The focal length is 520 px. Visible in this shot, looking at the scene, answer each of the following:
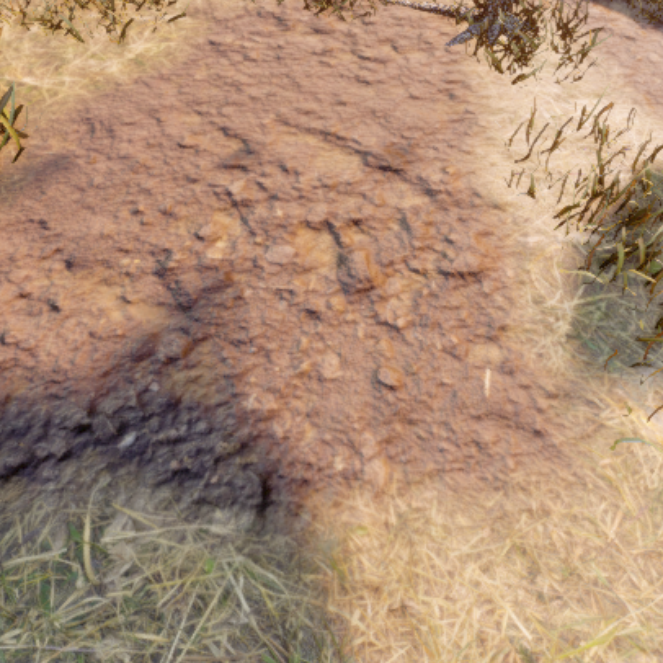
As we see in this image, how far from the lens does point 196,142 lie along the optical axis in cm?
447

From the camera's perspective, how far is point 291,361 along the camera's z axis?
10.9ft

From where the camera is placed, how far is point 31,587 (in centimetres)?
263

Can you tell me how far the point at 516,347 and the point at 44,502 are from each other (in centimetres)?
286

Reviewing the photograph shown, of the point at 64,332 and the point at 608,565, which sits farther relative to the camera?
the point at 64,332

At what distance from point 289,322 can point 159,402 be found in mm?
945

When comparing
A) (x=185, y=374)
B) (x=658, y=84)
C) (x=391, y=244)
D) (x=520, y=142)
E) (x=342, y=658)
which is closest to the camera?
(x=342, y=658)

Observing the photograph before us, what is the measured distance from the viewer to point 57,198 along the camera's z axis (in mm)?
4054

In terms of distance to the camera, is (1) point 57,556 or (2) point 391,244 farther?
(2) point 391,244

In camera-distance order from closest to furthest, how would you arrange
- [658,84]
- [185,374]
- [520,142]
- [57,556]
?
1. [57,556]
2. [185,374]
3. [520,142]
4. [658,84]

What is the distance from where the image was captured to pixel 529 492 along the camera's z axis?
2926mm

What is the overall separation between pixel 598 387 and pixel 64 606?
121 inches

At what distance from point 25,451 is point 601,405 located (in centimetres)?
331

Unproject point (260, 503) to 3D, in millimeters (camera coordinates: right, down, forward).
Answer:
(-380, 878, 2858)

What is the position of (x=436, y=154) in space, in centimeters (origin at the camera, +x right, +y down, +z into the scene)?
(91, -156, 443)

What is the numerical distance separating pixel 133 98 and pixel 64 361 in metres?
2.93

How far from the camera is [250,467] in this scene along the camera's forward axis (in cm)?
295

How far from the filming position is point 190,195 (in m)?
4.10

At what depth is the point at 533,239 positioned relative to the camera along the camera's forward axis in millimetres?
3907

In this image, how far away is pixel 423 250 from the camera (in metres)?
3.83

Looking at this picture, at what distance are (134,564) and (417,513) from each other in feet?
4.69

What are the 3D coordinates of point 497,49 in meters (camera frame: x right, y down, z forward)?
(1.69, -2.90, 5.10)
